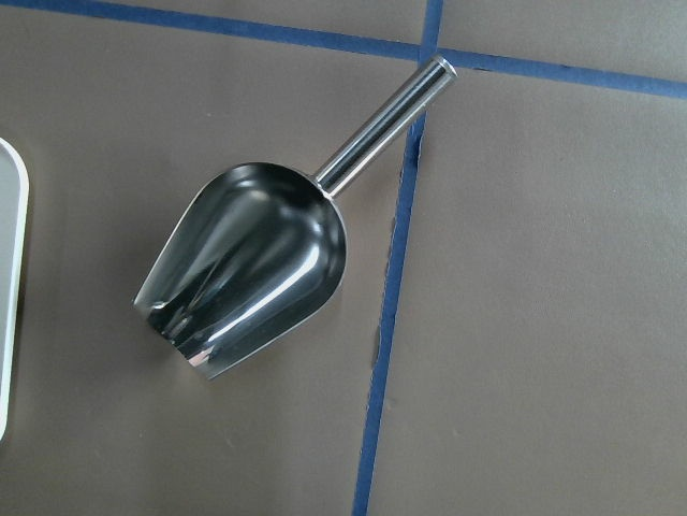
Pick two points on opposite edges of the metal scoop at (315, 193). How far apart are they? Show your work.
Actual span: about 23.8 cm
Edges: (169, 340), (447, 62)
Apparent span = sqrt((447 - 169)^2 + (340 - 62)^2) = 393 px
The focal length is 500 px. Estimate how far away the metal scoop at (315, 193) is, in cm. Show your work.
Depth = focal length * actual span / apparent span = 500 * 23.8 / 393 = 30.3 cm
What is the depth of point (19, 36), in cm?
31.6
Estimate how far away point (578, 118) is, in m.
0.319
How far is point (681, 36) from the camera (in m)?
0.315
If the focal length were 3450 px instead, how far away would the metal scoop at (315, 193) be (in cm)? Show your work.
Depth = focal length * actual span / apparent span = 3450 * 23.8 / 393 = 208.9 cm
